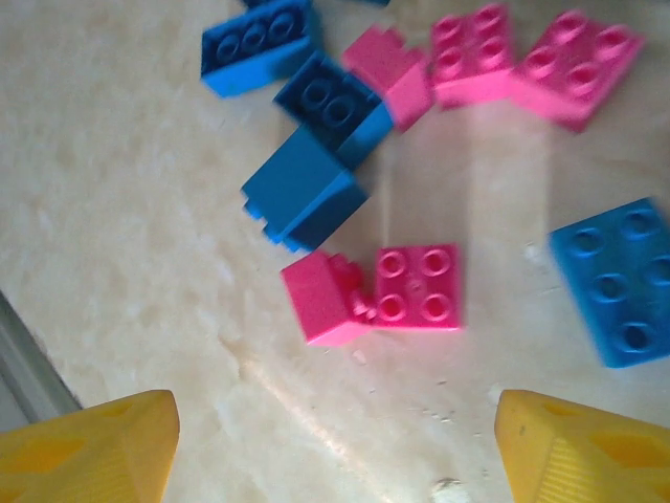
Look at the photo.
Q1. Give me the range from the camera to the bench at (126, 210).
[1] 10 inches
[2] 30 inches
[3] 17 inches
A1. 1

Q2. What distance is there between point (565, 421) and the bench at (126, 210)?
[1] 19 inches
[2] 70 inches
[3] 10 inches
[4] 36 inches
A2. 3

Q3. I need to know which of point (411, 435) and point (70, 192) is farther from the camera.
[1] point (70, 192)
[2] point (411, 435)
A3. 1

